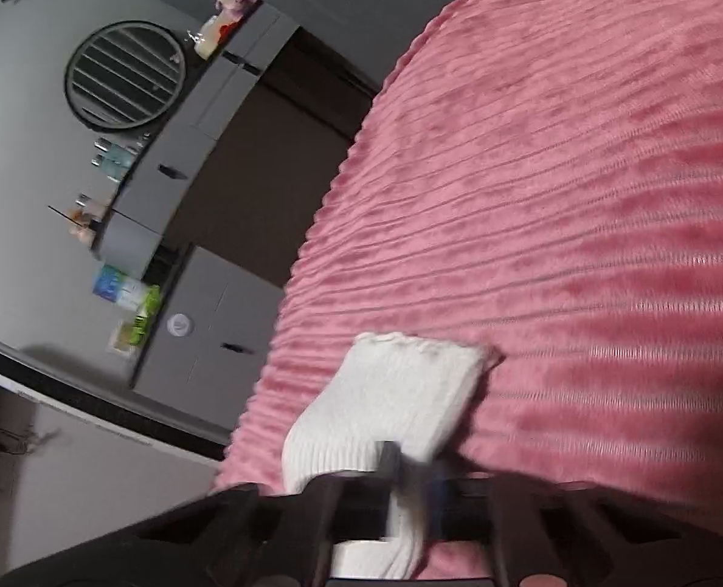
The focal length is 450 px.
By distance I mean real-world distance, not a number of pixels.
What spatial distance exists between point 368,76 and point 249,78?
0.387 meters

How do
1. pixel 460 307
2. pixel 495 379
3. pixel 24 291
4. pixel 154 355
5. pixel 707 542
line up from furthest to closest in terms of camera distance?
pixel 24 291 → pixel 154 355 → pixel 460 307 → pixel 495 379 → pixel 707 542

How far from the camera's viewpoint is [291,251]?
1629 millimetres

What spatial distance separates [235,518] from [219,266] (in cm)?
108.7

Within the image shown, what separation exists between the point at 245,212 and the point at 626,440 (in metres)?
1.563

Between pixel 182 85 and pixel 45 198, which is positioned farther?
pixel 182 85

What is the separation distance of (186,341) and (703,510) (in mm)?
1112

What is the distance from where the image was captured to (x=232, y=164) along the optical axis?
4.955 ft

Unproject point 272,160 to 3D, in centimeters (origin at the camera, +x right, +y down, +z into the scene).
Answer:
(-32.7, -48.8, 158.8)

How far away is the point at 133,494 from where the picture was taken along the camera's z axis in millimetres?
1367

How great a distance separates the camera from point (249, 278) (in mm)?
1142

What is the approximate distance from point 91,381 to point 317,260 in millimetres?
1300

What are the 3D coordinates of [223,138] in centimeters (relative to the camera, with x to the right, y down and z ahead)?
(-49.1, -55.3, 148.7)

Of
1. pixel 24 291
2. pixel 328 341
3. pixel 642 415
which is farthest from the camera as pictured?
pixel 24 291

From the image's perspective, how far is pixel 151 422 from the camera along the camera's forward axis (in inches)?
45.72

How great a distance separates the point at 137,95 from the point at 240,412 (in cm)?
108.5

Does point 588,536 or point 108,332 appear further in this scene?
point 108,332

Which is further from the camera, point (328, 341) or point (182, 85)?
point (182, 85)

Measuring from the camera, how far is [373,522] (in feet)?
0.286

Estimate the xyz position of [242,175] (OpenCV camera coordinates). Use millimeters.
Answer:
(-423, -421, 1531)

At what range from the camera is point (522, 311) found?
0.433 feet

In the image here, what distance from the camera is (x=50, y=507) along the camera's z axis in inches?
47.36

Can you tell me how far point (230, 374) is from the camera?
111.0 centimetres
